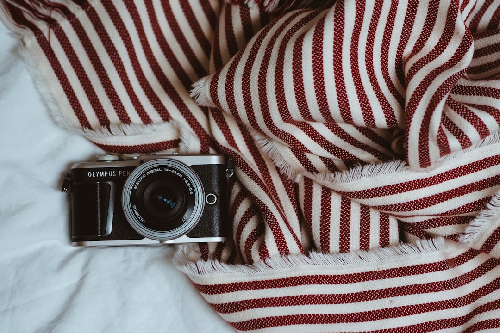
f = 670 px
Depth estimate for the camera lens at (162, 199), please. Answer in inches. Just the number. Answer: 19.3
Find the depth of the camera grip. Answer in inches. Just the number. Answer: 19.4
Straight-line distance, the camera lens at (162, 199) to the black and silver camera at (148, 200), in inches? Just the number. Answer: 0.4
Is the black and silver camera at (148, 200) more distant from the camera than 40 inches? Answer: No.
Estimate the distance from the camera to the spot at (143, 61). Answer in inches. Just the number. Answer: 21.1
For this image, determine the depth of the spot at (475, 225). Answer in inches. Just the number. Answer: 18.8
